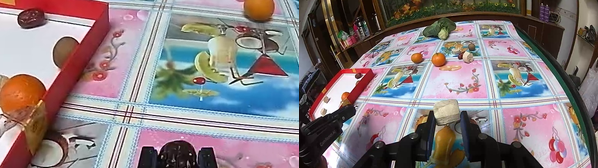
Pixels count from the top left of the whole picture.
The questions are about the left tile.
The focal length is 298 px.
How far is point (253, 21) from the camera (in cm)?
30.2
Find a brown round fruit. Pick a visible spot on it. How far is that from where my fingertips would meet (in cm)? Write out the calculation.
Where the fingertips would meet: pixel (176, 156), depth ≈ 13.1 cm
Brown round fruit: pixel (65, 51), depth ≈ 21.6 cm
Ahead = object depth - fingertip depth = 21.6 - 13.1 = 8.5 cm
Right of the fingertips ≈ -8.5 cm
Down from the fingertips ≈ -5.6 cm
Distance = √(ahead² + right² + down²) = √(8.5² + (-8.5)² + (-5.6)²) = 13.3 cm
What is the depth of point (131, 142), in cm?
18.5
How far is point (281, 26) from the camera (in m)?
0.297
